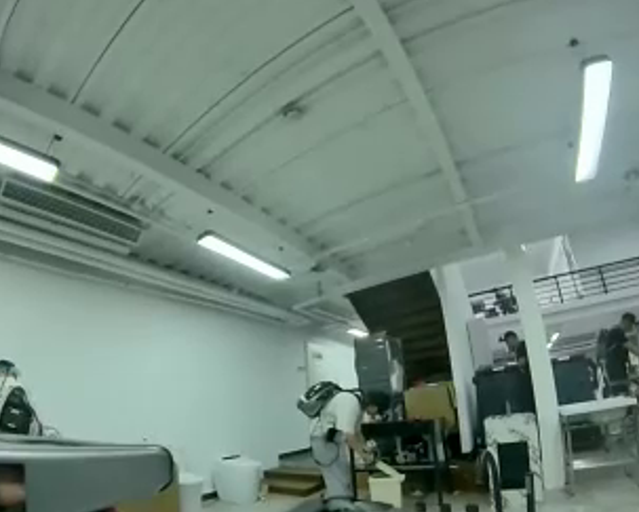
(1) Please report the distance between the lens and the surface at (247,188).
Solution: 2.80 m
(2) Please report the distance between the lens and the surface at (270,215).
Solution: 3.20 m
(3) Please report the distance between the lens and the surface at (121,188).
Solution: 2.55 m
(4) Please report the distance between the lens and the surface at (429,253).
Solution: 3.88 m
(5) Please report the distance between the lens and the surface at (465,378).
Solution: 3.55 m
(6) Please report the distance between the lens and the surface at (83,416).
Solution: 2.44 m
(7) How far into the scene is the surface at (391,464), counting from the camera?
Solution: 2.98 m
(8) In the actual world, the surface at (429,253) is how far from the surface at (391,464)?
Solution: 2.57 m
